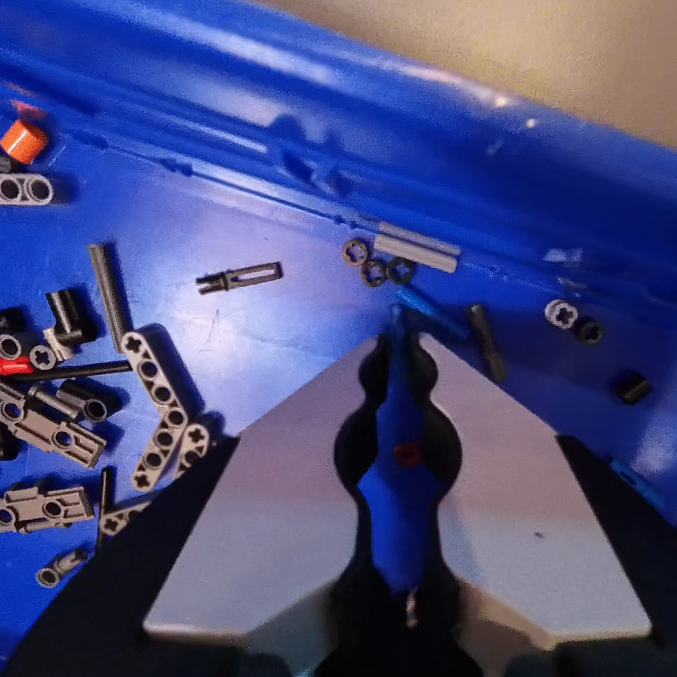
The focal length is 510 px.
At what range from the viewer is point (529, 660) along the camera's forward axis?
0.053 metres

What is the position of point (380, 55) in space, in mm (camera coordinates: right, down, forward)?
(5, -30, 59)

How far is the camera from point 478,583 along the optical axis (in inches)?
2.49

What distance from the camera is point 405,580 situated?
16.5 cm

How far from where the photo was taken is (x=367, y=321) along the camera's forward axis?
151mm

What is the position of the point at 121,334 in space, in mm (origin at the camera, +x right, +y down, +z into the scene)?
(-60, 1, 156)

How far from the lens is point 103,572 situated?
0.072 metres

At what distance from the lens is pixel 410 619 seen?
0.541ft

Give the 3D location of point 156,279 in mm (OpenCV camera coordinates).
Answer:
(-50, -15, 156)

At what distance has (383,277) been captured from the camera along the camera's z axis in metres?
0.144

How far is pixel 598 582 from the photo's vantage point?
0.203 feet

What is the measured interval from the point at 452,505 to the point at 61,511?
14.0 cm

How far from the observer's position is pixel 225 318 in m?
0.156
